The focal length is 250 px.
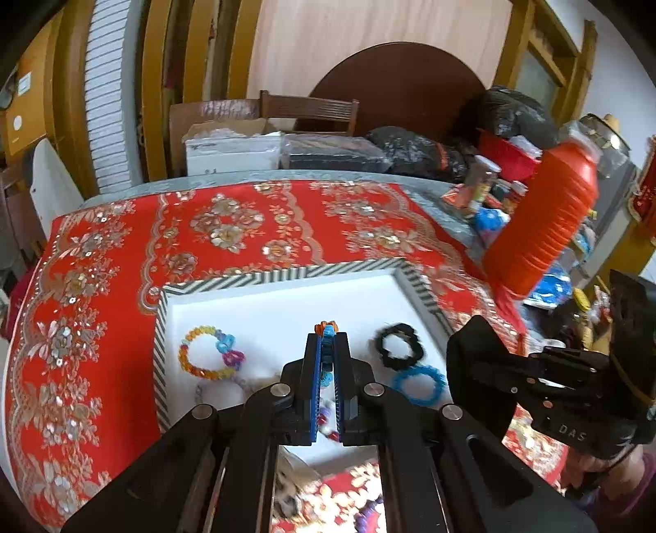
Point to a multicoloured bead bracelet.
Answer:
(326, 328)

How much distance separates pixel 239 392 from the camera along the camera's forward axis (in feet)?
0.717

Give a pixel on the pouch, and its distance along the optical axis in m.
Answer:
(476, 369), 0.151 m

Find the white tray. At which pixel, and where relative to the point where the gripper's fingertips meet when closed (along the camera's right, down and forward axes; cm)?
(279, 279), offset (-5.9, -3.0, 17.2)

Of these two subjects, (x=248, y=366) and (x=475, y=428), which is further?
(x=248, y=366)

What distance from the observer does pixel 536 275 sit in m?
0.330

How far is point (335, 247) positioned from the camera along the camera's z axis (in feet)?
1.333

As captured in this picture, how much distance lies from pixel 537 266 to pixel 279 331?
41.9cm

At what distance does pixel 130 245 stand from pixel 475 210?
2.493ft

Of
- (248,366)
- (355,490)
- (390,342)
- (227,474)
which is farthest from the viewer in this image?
(390,342)

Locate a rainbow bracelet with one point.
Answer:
[230, 356]

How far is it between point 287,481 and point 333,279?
25.1 cm

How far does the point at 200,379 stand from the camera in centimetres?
21.7

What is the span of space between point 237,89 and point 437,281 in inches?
36.80

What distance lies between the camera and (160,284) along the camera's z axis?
287 mm

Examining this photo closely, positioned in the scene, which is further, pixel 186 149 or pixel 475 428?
pixel 186 149

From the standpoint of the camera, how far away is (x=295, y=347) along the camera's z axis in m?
0.268

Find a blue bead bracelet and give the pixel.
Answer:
[419, 383]

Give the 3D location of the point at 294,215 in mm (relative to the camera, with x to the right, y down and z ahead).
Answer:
(-62, -110, 449)

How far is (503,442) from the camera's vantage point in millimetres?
210

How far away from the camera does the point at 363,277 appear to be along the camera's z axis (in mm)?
356

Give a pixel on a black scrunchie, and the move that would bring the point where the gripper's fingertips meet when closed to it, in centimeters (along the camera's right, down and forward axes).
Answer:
(400, 347), offset (8.9, 5.3, 16.2)

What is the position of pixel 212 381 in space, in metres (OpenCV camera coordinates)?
(-0.116, 0.106, 0.219)
